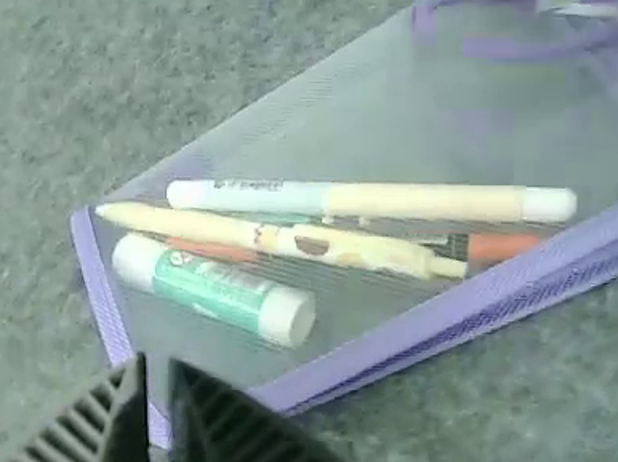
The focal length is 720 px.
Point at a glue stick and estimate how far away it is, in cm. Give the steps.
Location: (223, 293)
Edges: (204, 314), (222, 262)
Span in the image = √((222 − 204)² + (314 − 262)²) = 55 px
Real span ≈ 2.1 cm
Depth = focal length × real span / span in the image = 720 × 2.1 / 55 = 27.5 cm
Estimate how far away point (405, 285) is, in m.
0.252
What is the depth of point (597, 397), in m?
0.212
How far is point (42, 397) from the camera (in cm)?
28.9
